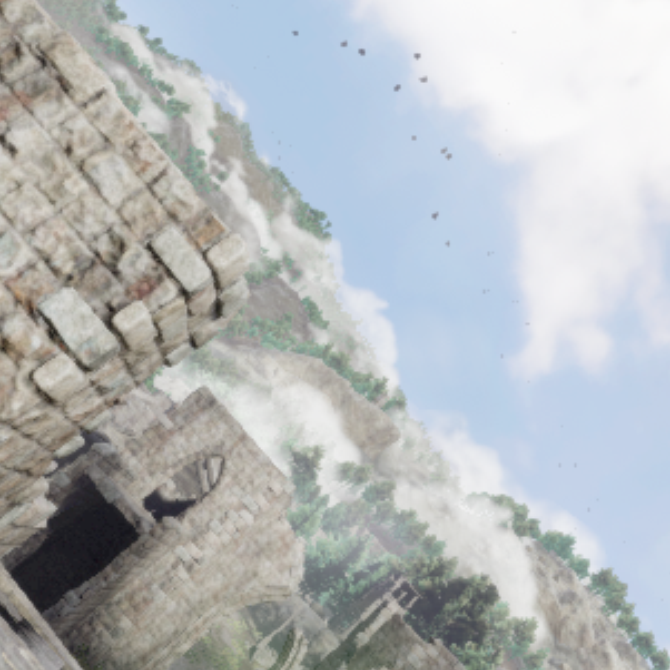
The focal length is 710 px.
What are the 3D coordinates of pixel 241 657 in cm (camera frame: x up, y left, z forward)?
(-2304, 658, 4869)

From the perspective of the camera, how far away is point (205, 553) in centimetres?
2921

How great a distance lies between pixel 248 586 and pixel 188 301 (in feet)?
79.9

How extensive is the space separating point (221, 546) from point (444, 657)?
10.7m

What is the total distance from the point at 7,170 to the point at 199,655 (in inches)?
1542

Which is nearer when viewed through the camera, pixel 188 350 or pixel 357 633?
pixel 188 350

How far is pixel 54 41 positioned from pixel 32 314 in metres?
2.87

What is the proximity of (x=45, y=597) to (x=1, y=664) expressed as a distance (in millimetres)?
22207

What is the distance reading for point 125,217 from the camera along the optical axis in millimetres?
7546

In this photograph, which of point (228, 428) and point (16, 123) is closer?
point (16, 123)

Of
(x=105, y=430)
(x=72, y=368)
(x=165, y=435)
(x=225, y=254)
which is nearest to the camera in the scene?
(x=72, y=368)

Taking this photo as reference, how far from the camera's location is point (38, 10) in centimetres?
807

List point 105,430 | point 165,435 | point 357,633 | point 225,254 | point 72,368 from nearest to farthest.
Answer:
point 72,368
point 225,254
point 165,435
point 357,633
point 105,430

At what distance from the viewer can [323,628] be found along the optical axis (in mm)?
62104

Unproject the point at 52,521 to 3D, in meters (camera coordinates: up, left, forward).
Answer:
(-7.22, 10.54, 27.25)

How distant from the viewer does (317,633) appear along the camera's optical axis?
198 feet

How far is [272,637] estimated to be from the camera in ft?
205

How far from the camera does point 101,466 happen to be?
25.5 m

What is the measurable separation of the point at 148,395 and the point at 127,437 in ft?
92.8

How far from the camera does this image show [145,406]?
66.6m

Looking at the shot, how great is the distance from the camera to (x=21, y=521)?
34.8 ft

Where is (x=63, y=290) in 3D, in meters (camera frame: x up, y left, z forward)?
(0.36, 2.55, 7.18)
